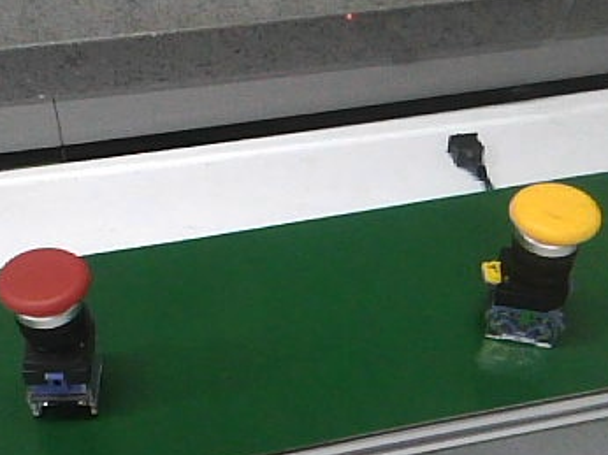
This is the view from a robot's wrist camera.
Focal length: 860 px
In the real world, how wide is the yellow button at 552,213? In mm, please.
37 millimeters.
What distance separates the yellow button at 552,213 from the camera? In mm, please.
371 millimeters.
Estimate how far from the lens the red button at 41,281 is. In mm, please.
333 millimeters.
